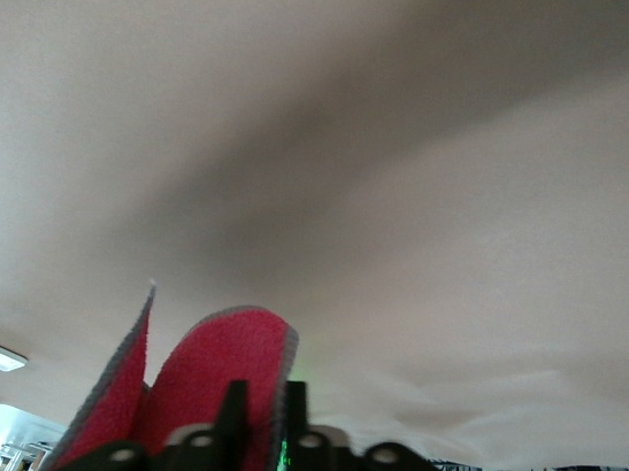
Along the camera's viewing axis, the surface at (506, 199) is 30.0 cm out.
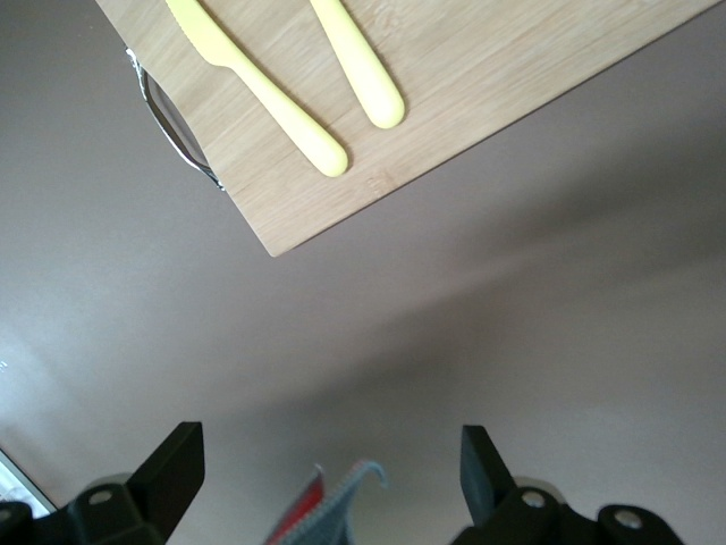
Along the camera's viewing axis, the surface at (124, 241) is 39.2 cm out.
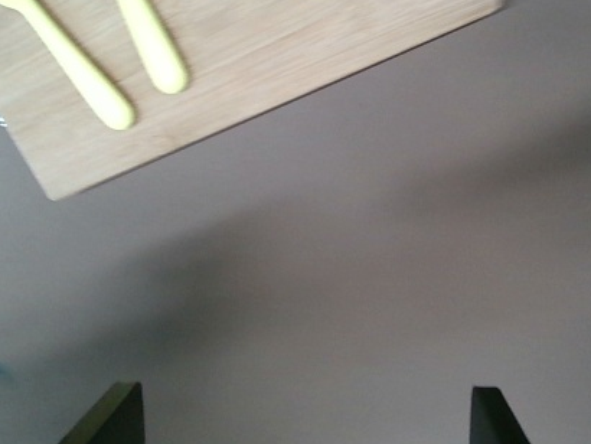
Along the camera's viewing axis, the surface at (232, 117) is 35.6 cm out.
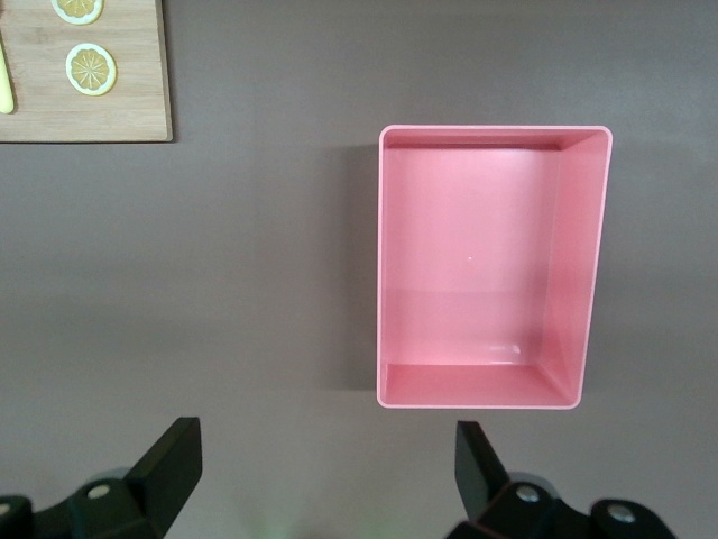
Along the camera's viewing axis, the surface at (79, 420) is 63.9 cm out.
